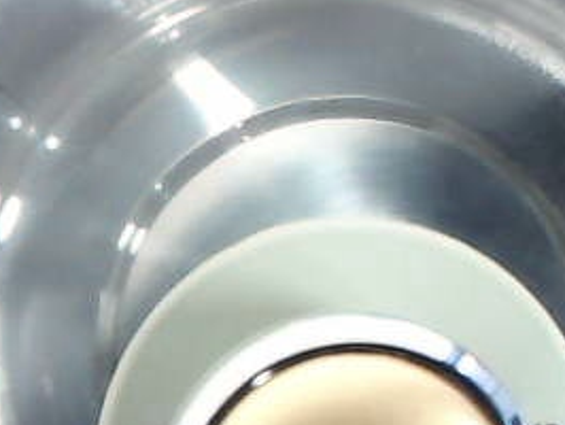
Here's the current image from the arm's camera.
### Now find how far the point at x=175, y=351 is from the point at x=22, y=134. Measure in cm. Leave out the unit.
10.4

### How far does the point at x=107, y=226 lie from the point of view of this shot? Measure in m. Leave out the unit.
0.266

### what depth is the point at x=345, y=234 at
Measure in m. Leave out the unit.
0.139

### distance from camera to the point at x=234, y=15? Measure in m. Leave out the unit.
0.225

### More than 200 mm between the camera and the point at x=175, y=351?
no

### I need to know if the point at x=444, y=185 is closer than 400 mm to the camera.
yes

